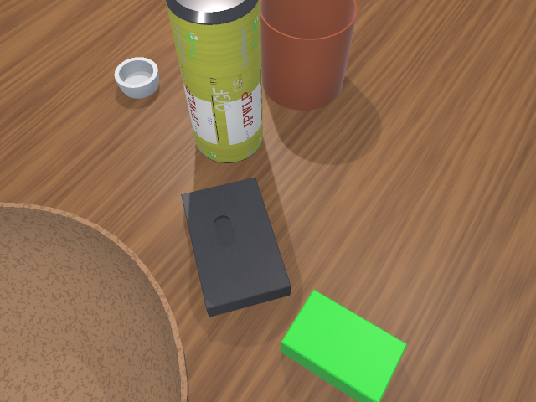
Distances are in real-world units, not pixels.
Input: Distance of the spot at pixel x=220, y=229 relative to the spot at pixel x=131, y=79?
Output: around 6.8 inches
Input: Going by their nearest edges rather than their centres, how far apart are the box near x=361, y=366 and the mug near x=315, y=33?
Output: around 6.4 inches
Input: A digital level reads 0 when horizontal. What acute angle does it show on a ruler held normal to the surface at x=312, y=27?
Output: around 1 deg
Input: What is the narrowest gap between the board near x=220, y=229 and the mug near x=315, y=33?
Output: around 3.3 inches
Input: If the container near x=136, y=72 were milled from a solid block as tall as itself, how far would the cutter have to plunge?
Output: around 0.4 inches
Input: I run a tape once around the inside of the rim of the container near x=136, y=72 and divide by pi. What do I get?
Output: around 1.1 inches
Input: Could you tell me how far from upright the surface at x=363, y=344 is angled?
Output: around 90 deg
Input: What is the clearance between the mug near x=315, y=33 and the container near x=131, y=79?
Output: around 3.4 inches
